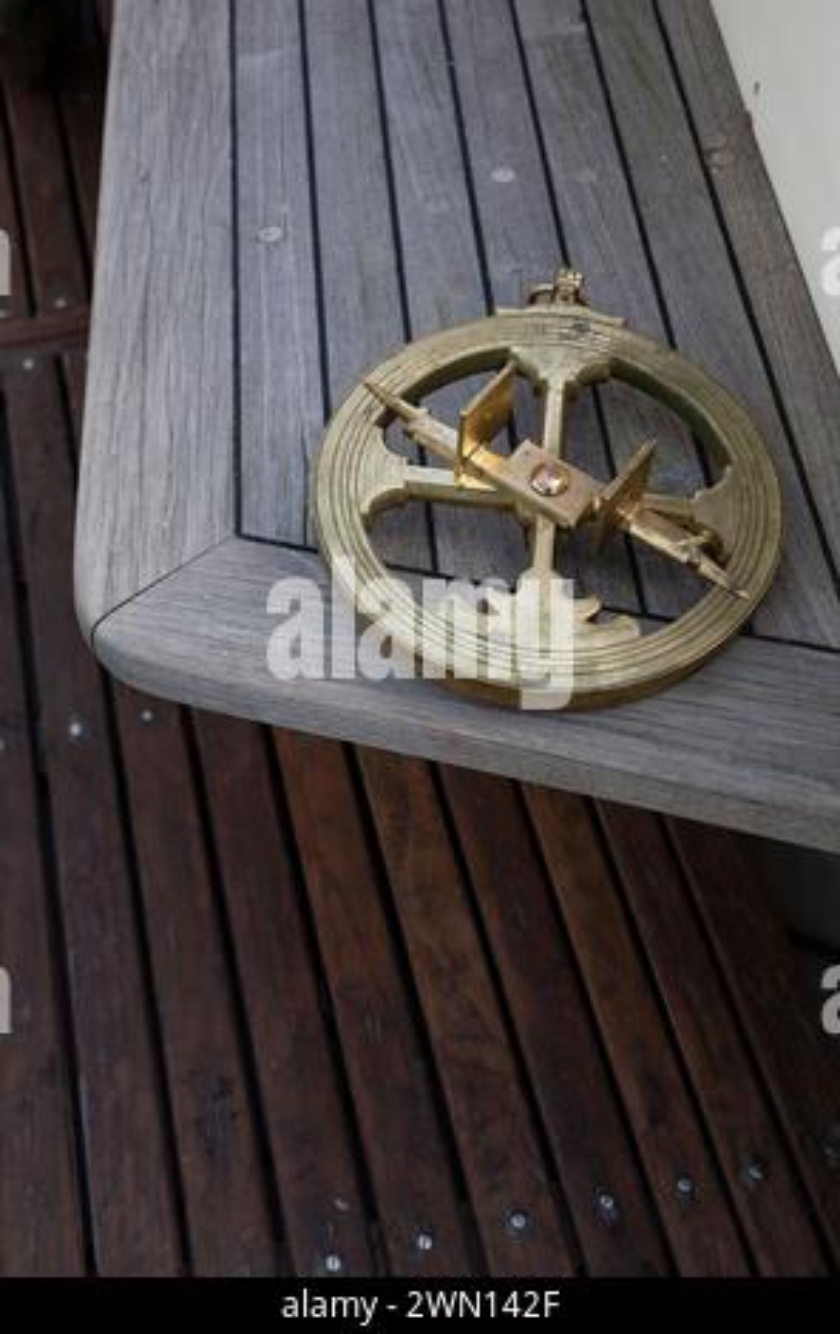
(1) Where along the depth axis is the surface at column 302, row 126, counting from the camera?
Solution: 4.1 feet
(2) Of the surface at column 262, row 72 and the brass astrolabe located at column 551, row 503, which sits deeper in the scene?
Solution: The surface at column 262, row 72
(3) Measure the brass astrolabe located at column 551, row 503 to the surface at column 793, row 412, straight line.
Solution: 0.5 feet
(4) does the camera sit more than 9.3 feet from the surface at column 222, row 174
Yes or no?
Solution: No
